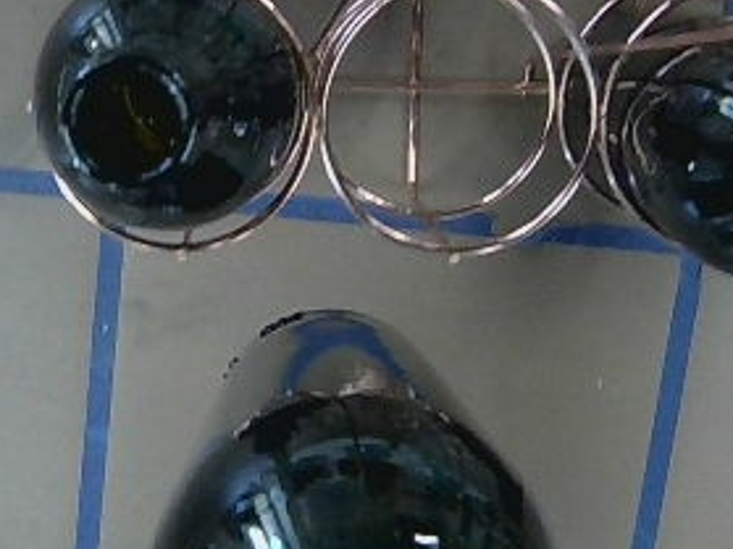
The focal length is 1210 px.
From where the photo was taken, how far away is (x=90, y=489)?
515mm

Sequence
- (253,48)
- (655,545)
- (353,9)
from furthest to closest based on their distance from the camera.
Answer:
(655,545) > (353,9) > (253,48)

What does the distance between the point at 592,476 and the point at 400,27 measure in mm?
209

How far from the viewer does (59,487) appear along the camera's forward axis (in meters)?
0.514

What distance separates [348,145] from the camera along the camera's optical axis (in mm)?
487

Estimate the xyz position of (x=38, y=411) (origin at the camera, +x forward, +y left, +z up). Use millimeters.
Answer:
(505, 138, -58)

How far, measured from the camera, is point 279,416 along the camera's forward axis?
0.688ft

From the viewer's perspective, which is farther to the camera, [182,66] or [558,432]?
[558,432]

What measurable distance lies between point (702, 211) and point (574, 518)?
0.230 m

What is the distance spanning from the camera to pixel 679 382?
523 millimetres

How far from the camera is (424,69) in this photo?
1.582ft

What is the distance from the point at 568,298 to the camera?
0.511 meters

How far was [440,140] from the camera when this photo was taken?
490mm

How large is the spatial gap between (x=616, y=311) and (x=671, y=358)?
32 mm

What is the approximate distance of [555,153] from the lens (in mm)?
494

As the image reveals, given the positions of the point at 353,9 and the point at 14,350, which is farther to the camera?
the point at 14,350

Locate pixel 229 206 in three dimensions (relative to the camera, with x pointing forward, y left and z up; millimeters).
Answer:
(320, 36, 18)

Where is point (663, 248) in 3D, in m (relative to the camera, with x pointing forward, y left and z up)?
(0.509, -0.122, 0.011)

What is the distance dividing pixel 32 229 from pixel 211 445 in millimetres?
289

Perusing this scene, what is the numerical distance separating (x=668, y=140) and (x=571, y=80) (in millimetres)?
89

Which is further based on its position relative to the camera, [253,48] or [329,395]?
[253,48]

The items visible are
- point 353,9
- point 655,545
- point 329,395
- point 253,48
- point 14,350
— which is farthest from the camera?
point 655,545

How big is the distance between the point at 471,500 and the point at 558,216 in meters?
0.322
